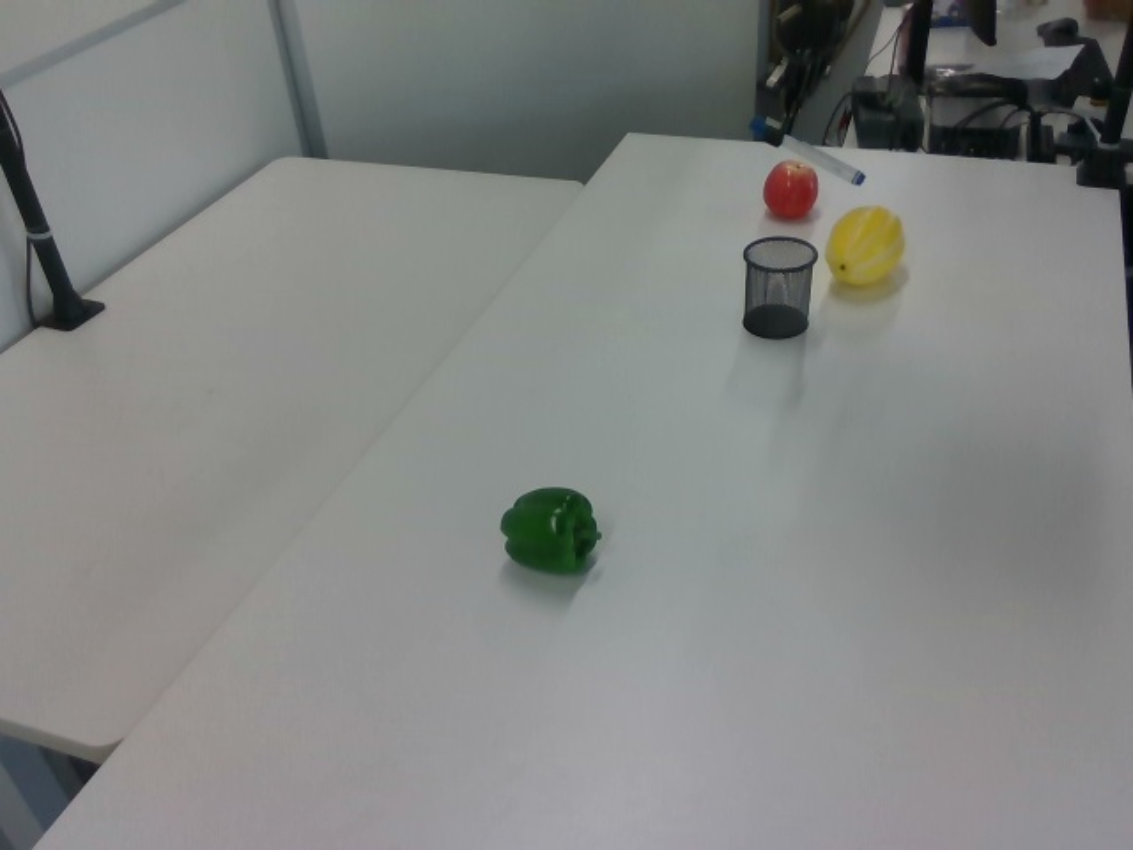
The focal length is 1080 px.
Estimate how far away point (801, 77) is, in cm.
112.7
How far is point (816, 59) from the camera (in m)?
1.14
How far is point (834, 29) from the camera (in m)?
1.08
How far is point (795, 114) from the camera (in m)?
1.19
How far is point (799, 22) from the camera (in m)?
1.07
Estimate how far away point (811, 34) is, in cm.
107.8
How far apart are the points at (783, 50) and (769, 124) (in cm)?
9.6
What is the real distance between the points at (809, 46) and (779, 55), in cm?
3.3
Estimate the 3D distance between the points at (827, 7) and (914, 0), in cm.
15.0
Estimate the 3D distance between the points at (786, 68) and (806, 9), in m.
0.06
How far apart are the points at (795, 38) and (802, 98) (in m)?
0.10
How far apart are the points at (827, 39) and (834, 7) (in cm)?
3.1
